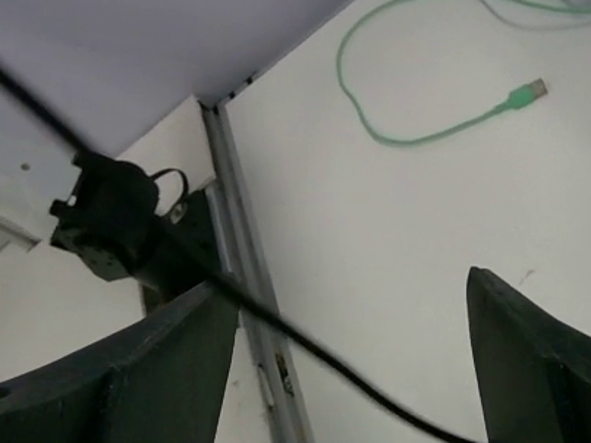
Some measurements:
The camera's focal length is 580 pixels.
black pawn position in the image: Black pawn not found.
